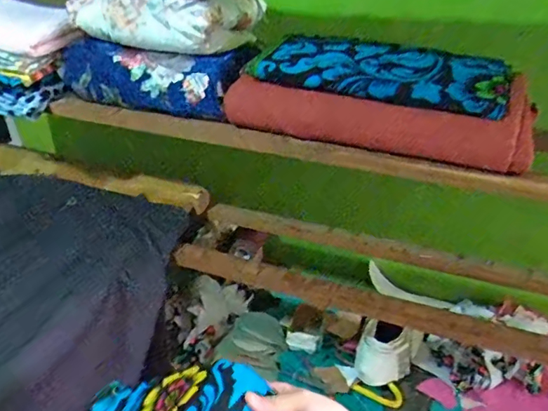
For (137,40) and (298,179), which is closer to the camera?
(137,40)

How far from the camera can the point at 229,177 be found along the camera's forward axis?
948 mm

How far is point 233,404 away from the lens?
0.409 metres

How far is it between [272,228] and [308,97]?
0.353 metres

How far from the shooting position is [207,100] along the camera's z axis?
0.685 meters

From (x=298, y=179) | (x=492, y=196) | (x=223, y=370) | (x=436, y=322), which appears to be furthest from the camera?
(x=298, y=179)

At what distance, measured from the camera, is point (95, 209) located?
85.6 cm

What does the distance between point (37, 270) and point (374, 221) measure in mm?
542

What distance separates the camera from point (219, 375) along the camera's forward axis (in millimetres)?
440

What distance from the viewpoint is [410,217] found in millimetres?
743

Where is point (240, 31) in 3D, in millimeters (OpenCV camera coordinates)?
(-52, -270, 761)

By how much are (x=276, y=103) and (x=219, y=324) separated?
1.683 ft

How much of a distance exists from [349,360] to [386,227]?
268mm

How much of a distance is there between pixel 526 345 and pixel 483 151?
10.49 inches

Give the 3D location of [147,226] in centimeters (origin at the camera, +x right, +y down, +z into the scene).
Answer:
(-21.7, 3.6, 84.1)

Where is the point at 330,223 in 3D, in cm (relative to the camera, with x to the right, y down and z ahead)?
(10.0, 3.2, 86.7)

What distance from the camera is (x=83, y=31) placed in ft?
2.367

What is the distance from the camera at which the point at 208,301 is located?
1017 millimetres

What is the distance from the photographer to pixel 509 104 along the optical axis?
1.951 feet

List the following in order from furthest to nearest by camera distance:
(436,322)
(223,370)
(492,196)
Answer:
(436,322) → (492,196) → (223,370)

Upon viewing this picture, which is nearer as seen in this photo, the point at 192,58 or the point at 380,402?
the point at 192,58

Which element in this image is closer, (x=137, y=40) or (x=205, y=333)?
(x=137, y=40)

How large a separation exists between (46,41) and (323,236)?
1.790ft
